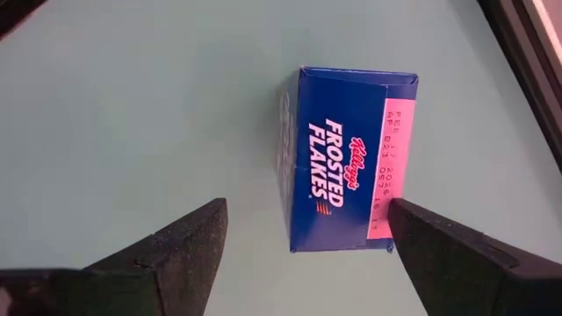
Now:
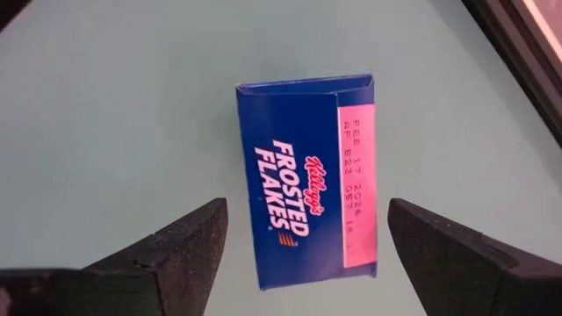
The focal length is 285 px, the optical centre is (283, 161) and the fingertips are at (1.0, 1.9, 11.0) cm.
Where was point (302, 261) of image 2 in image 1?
[332, 229]
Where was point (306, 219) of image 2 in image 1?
[342, 192]
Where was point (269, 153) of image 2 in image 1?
[321, 129]
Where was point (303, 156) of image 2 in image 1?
[349, 137]
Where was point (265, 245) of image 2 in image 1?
[303, 211]
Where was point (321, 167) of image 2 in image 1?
[363, 148]
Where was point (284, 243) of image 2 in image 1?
[320, 211]
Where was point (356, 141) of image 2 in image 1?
[396, 130]
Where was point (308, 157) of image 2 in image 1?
[354, 138]
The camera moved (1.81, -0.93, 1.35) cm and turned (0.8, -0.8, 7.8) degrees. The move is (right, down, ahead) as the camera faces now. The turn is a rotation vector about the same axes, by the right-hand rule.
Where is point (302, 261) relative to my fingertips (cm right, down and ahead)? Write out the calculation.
In image 1: (332, 229)
Lens distortion: small
Corrected for the turn = (332, 229) rotated by (-0.8, 0.8, -7.8) degrees = (345, 226)
Disparity in x = 345 - 302 = 43 px
Pixels from centre = 345 - 283 = 62 px
Depth = (focal length * move right - pixels from centre * move ahead) / disparity = (285 * 1.81 - 62 * 1.35) / 43 = (515.85 - 83.7) / 43 = 432.15 / 43 = 10.0 cm
Right of the camera = (x - centre x) * depth / focal length = (302 - 283) * 10.0 / 285 = 0.7 cm
Down from the camera = (y - centre y) * depth / focal length = (261 - 161) * 10.0 / 285 = 3.5 cm
Offset = (right, down, depth) - fingertips = (0.7, 3.5, 10.0) - (1.0, 1.9, 11.0) = (-0.3, 1.6, -1.0) cm
Would the fingertips close on that exact spot? maybe
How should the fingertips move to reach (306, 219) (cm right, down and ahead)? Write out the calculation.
In image 1: (342, 192)
Lens distortion: small
Corrected for the turn = (342, 192) rotated by (-0.8, 0.8, -7.8) degrees = (350, 188)
Disparity in x = 350 - 306 = 44 px
Pixels from centre = 350 - 283 = 67 px
Depth = (focal length * move right - pixels from centre * move ahead) / disparity = (285 * 1.81 - 67 * 1.35) / 44 = (515.85 - 90.45) / 44 = 425.4 / 44 = 9.7 cm
Right of the camera = (x - centre x) * depth / focal length = (306 - 283) * 9.7 / 285 = 0.8 cm
Down from the camera = (y - centre y) * depth / focal length = (219 - 161) * 9.7 / 285 = 2.0 cm
Offset = (right, down, depth) - fingertips = (0.8, 2.0, 9.7) - (1.0, 1.9, 11.0) = (-0.2, 0.1, -1.3) cm
Would the fingertips close on that exact spot? yes
